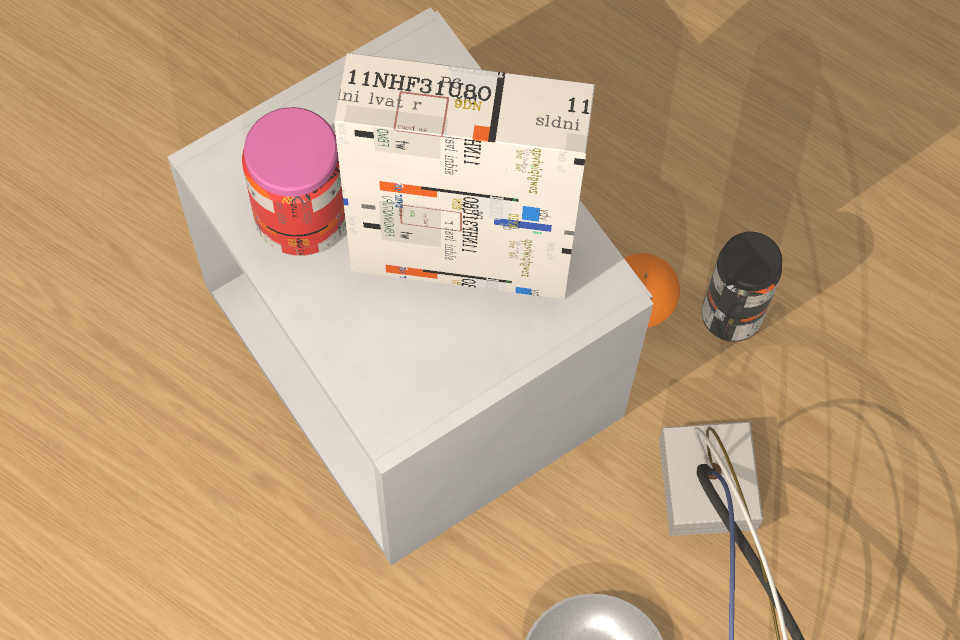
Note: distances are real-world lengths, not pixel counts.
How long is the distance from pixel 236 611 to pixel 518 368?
0.433 metres

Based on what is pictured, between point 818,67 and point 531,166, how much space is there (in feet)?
2.530

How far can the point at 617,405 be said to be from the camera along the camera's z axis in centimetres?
194.2

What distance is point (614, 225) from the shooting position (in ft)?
6.815

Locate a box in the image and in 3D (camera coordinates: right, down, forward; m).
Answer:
(461, 173), at (-0.014, -0.114, 1.505)

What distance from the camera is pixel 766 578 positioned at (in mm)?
1734

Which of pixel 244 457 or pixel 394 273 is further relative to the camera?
pixel 244 457

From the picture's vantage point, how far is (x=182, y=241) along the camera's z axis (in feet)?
6.766

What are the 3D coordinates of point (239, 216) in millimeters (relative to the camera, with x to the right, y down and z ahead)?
(-215, -93, 1737)

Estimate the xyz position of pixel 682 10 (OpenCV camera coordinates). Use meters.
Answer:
(0.227, -0.347, 2.177)

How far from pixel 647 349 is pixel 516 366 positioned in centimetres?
36.6

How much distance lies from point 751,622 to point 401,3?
2.580 feet

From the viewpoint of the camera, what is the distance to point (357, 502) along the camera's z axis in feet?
6.384

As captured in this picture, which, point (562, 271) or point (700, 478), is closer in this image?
point (562, 271)

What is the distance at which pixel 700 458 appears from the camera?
193.5 centimetres

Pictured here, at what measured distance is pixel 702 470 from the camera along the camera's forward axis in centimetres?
187.6

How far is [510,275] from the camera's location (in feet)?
5.506

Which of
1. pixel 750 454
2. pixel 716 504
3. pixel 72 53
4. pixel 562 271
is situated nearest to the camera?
pixel 562 271
